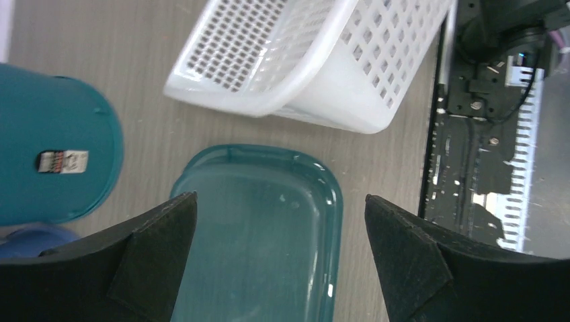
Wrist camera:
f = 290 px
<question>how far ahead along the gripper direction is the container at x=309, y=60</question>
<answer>2.8 centimetres</answer>
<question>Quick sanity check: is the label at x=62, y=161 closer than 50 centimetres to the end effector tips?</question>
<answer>yep</answer>
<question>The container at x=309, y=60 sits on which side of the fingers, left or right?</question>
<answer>right</answer>
